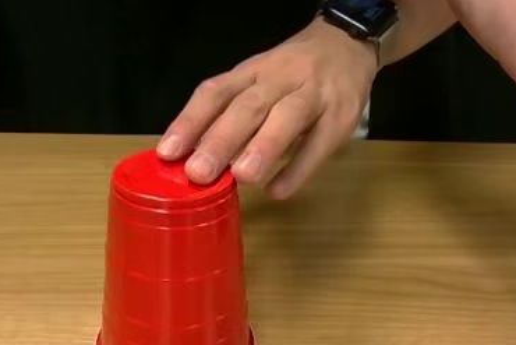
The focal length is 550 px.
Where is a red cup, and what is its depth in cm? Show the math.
Location: (176, 342)
Edges: (107, 272), (244, 284)
Span in the image = √((244 - 107)² + (284 - 272)²) = 138 px
Physical span ≈ 7.1 cm
Distance from the camera = focal length × physical span / span in the image = 550 × 7.1 / 138 = 28.3 cm
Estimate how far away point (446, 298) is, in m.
0.372
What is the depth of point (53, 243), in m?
0.420
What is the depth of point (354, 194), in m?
0.498
